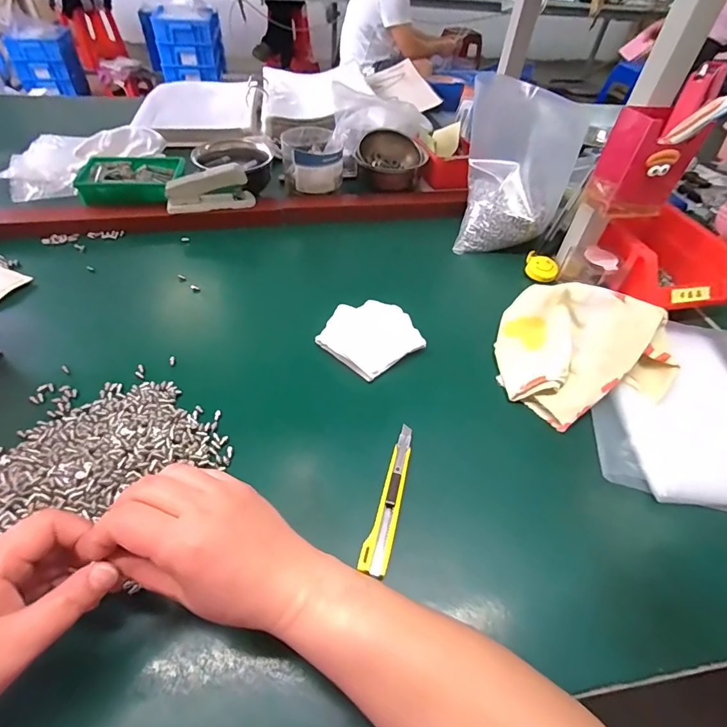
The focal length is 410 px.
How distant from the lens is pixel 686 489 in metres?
0.438

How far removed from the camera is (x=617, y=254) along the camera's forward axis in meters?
0.533

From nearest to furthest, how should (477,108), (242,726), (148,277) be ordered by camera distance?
1. (242,726)
2. (477,108)
3. (148,277)

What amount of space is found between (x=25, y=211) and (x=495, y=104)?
2.343 feet

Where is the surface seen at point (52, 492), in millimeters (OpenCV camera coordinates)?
(-252, 105, 335)

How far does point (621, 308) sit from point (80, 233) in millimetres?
719

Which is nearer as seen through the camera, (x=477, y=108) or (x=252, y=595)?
(x=252, y=595)

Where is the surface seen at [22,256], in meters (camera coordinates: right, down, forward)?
(-0.470, -0.147, 0.568)

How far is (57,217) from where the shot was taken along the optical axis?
62.2cm

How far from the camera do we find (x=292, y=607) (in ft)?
0.783

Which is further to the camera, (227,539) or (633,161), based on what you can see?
(633,161)

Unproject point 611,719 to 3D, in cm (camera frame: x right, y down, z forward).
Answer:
(64.6, 92.8, 108.2)

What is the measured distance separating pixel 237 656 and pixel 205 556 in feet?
0.354

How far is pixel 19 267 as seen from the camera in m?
0.554

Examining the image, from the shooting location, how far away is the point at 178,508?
0.233 meters

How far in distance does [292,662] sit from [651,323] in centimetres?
45.2

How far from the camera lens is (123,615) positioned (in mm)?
292

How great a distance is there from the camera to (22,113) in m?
1.088

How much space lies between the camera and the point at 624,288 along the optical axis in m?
0.534

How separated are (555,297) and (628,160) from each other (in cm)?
15.3

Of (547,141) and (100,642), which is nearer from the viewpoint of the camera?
(100,642)

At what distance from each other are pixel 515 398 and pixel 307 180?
18.17 inches

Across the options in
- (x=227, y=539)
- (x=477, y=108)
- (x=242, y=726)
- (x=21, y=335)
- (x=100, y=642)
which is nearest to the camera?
(x=227, y=539)
